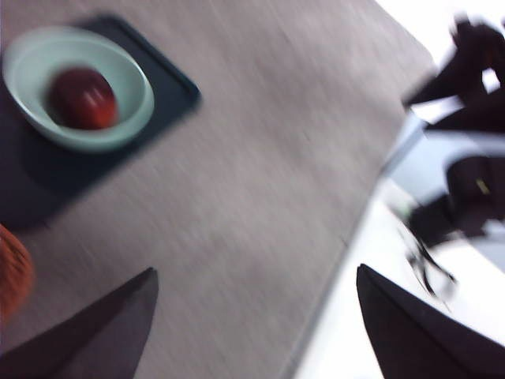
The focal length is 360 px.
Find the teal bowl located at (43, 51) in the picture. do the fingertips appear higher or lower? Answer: lower
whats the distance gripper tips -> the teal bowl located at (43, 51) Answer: 34.9 centimeters
